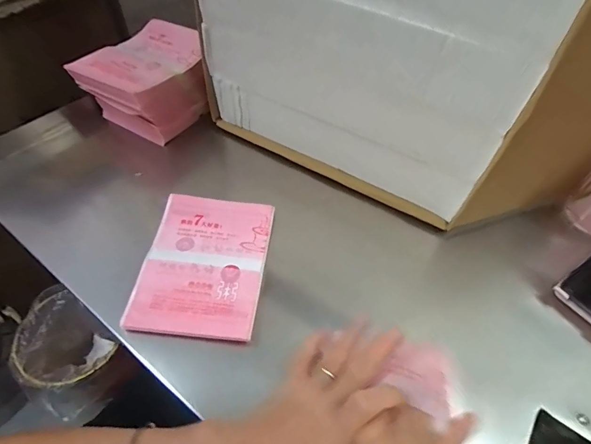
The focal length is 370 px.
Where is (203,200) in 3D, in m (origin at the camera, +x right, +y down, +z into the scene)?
(-0.108, -0.025, 0.439)

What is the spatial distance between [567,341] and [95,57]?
0.663 meters

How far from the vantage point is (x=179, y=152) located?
550 mm

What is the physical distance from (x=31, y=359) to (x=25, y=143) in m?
0.493

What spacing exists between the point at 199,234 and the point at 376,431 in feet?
0.875

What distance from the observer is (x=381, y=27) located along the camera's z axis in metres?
0.369

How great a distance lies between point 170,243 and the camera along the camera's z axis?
410 millimetres

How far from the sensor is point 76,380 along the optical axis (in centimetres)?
74.8

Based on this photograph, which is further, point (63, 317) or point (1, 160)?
point (63, 317)

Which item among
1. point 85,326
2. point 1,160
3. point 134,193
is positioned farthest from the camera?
point 85,326

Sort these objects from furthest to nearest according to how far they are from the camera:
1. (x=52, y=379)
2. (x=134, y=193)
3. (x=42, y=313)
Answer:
(x=42, y=313), (x=52, y=379), (x=134, y=193)

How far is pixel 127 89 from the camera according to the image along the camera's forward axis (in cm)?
44.9

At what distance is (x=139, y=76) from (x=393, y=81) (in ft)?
1.044

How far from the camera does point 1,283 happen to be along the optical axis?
0.848m

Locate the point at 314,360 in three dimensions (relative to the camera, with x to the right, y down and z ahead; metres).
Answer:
(0.016, 0.116, 0.312)

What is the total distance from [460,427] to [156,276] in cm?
30.5

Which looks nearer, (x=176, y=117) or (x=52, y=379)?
(x=176, y=117)

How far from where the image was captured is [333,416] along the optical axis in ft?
0.867

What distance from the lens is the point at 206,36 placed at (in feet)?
1.468

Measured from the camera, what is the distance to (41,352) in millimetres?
771

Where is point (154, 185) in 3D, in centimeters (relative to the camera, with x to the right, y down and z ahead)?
(-23.6, -6.1, 62.4)

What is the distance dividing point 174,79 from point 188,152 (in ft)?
0.351

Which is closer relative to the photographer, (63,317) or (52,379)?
(52,379)
